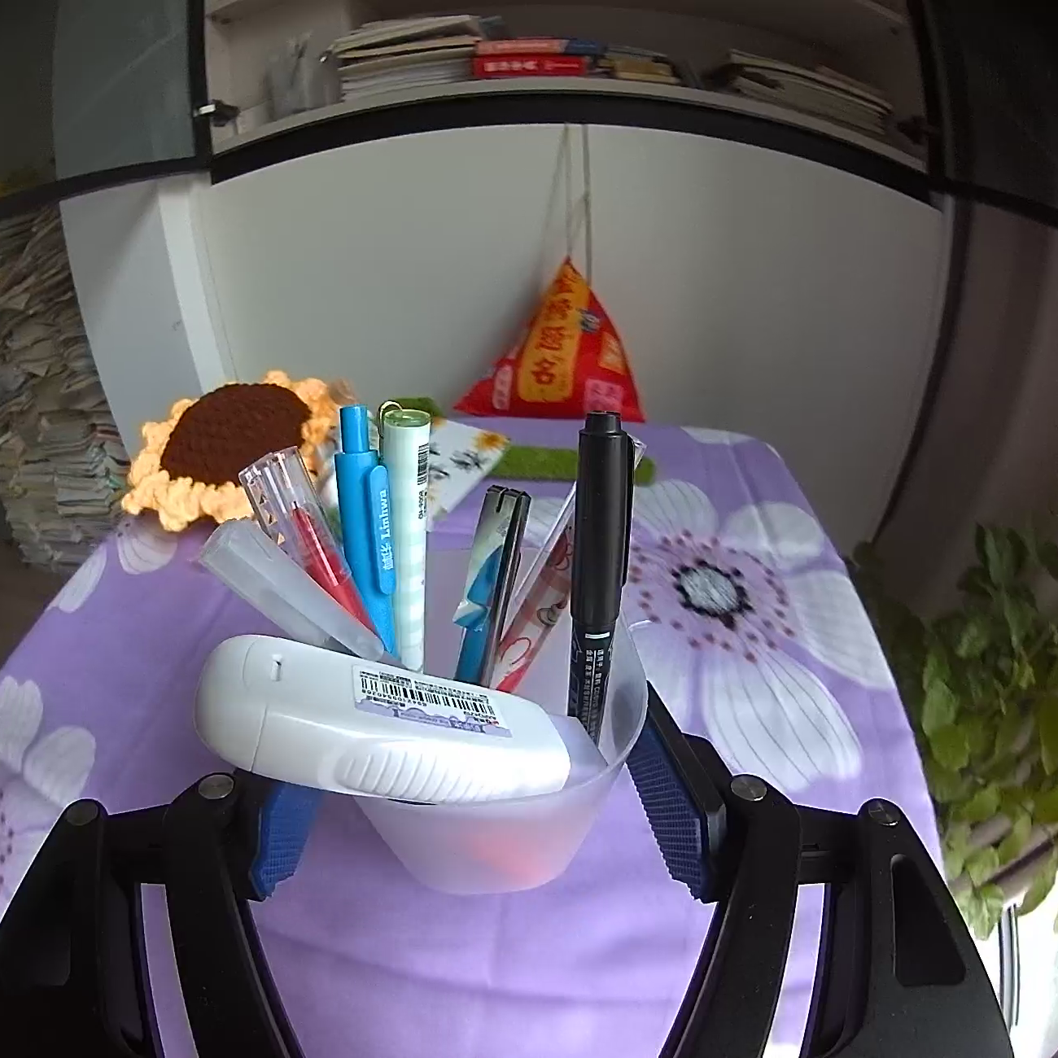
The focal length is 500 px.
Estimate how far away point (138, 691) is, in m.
0.230
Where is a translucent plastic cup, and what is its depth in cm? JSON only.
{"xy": [487, 839], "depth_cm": 10.8}
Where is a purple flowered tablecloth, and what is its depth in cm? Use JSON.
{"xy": [784, 692], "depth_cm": 21.1}
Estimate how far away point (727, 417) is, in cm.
60.4
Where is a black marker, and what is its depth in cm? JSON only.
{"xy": [601, 562], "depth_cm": 10.4}
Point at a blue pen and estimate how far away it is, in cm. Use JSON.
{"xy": [369, 522], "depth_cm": 10.8}
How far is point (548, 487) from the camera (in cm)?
35.4
